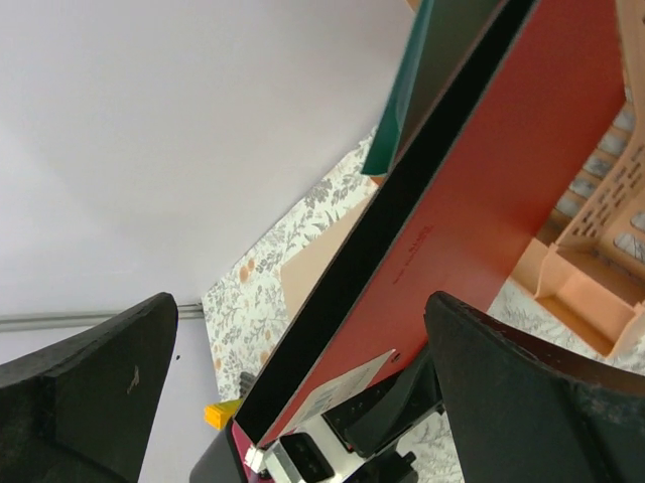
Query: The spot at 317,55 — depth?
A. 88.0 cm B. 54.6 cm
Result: B
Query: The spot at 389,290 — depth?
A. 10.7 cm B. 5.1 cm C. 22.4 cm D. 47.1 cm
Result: C
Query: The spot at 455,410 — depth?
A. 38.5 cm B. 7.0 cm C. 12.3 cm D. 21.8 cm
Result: C
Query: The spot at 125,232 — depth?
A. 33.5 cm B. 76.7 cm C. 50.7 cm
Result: B
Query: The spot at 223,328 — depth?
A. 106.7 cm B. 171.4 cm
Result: A
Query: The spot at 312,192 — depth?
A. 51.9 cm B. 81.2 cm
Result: B
